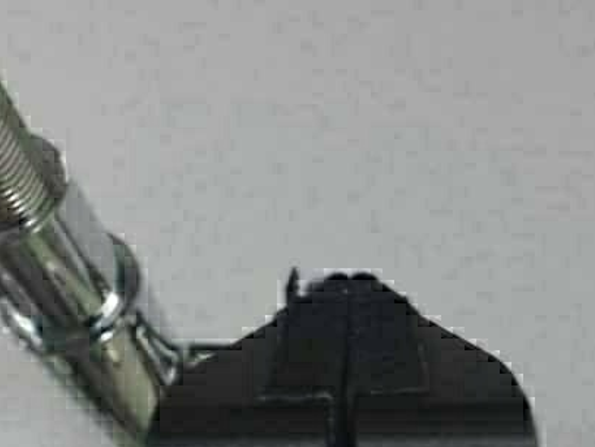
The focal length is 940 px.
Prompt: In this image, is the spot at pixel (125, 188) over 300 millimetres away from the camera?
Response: Yes

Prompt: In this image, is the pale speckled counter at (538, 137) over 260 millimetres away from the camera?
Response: Yes

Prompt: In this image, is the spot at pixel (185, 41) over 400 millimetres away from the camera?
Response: Yes

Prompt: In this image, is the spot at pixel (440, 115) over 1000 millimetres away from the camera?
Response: No

